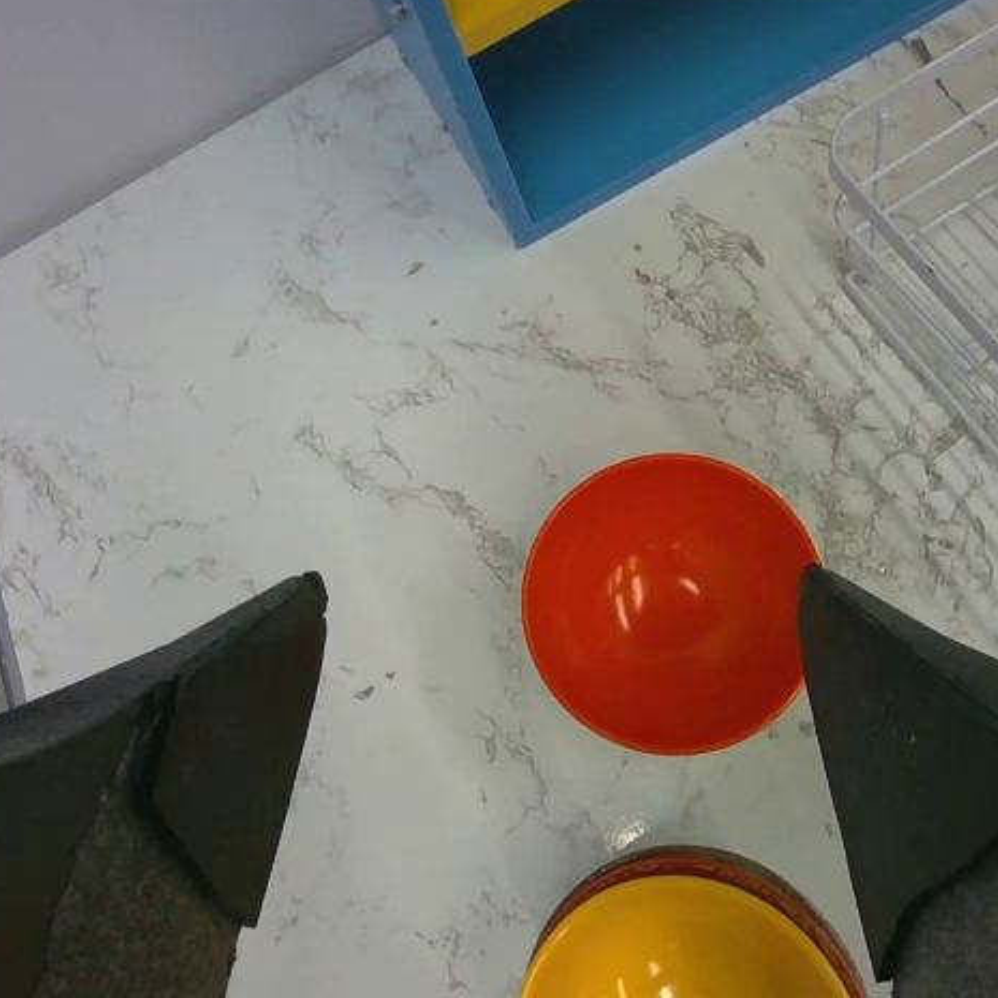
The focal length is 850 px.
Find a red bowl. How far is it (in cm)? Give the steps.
Position in the image: (668, 563)
Edge pixels: (648, 752), (684, 455)
Size in pixels = √((684 − 648)² + (752 − 455)²) = 299 px
True size ≈ 11.2 cm
Distance from the camera = focal length × true size ÷ size in pixels = 850 × 11.2 ÷ 299 = 31.8 cm
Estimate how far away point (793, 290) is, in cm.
42.8
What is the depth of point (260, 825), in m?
0.12
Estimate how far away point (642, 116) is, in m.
0.47
